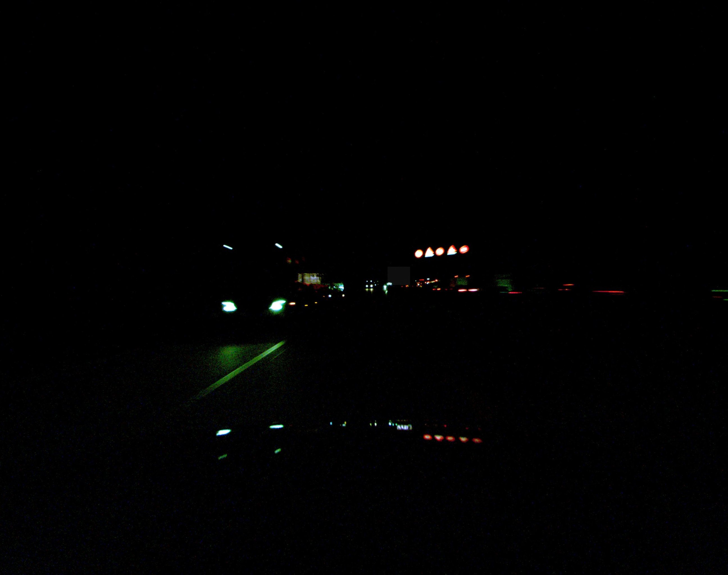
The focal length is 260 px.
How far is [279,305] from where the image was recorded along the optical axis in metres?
9.54

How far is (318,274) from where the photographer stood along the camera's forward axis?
1525cm

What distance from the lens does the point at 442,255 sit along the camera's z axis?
4348 centimetres

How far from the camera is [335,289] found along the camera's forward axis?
21635mm

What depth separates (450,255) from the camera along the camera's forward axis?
43.1 meters

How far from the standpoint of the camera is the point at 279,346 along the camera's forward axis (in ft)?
24.5

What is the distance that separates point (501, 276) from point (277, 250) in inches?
1073

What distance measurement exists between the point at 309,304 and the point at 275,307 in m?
3.65

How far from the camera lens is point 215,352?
7.02 meters

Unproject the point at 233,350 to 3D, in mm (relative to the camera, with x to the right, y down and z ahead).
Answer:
(-3695, 1682, 7159)

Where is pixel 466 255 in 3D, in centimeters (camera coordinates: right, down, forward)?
(1703, -596, 4310)

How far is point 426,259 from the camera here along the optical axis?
43.6 meters

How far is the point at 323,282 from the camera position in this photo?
16.7 meters

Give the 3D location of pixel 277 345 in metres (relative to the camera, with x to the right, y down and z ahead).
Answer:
(-2.63, 1.64, 7.67)

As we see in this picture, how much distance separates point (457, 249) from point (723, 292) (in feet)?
126

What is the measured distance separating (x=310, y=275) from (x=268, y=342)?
5708mm
